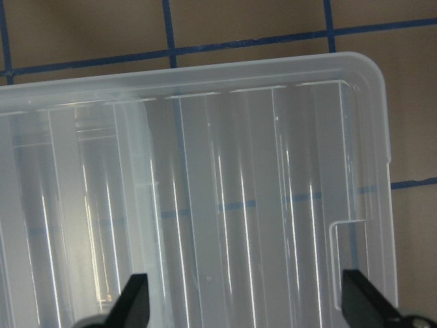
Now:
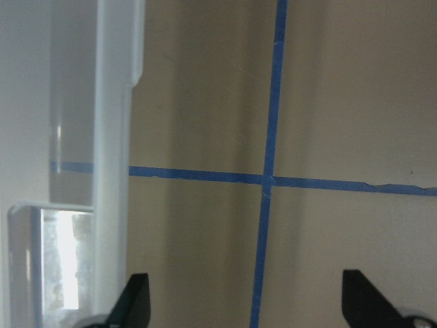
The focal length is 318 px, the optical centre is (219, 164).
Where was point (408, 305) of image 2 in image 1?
out of view
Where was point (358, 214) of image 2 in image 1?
[414, 202]
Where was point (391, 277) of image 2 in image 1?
out of view
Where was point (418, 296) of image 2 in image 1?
out of view
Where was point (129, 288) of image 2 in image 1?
on the gripper
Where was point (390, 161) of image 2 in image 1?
[427, 163]
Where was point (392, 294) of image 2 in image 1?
out of view
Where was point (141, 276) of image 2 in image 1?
on the gripper
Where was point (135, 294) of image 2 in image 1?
on the gripper
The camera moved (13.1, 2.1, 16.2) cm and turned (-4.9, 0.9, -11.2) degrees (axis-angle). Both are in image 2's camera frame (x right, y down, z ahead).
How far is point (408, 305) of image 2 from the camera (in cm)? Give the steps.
Same point in image 1: out of view, so can't triangulate
Estimated depth ≈ 35.2 cm
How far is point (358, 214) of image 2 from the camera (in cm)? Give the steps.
Same point in image 1: (414, 202)
Lens distortion: small
Corrected for the turn = (414, 202) rotated by (4.9, -0.9, 11.2) degrees = (397, 210)
Shift in x = 397 - 358 = 39 px
Pixels from centre = 397 - 219 = 178 px
Depth = (focal length * move right - pixels from centre * move ahead) / shift = (318 * 13.1 - 178 * 16.2) / 39 = (4165.8 - 2883.6) / 39 = 1282.2 / 39 = 32.9 cm
